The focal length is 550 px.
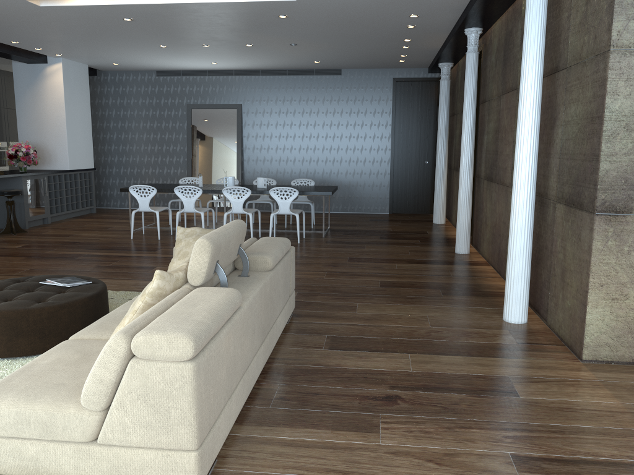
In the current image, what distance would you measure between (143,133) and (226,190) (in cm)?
448

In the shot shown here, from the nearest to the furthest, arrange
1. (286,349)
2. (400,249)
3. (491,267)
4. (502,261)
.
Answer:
(286,349) → (502,261) → (491,267) → (400,249)

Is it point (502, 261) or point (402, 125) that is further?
point (402, 125)

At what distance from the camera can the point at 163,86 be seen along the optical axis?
1181 cm

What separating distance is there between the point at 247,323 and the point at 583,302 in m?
2.27

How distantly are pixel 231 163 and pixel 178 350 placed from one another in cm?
998

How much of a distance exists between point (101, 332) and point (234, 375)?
0.88 m

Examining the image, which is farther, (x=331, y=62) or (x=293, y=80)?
(x=293, y=80)

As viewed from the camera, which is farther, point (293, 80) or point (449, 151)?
point (293, 80)

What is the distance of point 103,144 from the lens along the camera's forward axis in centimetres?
1217

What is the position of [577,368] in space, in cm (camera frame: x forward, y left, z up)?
(357, -170, -85)

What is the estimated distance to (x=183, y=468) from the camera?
2189mm

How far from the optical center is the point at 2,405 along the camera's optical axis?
2.23 meters

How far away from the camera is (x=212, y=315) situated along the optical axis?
239 cm

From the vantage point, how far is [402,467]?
246 centimetres

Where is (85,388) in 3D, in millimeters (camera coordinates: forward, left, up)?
(2178, 917, -598)

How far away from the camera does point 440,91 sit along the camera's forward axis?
32.6 ft

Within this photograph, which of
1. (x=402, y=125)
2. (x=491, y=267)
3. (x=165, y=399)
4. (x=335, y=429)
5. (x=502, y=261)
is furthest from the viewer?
(x=402, y=125)

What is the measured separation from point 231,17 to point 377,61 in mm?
4153

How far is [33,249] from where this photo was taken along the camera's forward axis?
748cm

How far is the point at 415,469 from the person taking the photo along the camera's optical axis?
8.01 feet

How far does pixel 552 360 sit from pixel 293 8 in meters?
4.79

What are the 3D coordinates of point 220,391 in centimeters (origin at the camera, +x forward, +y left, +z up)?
(245, 43, -69)
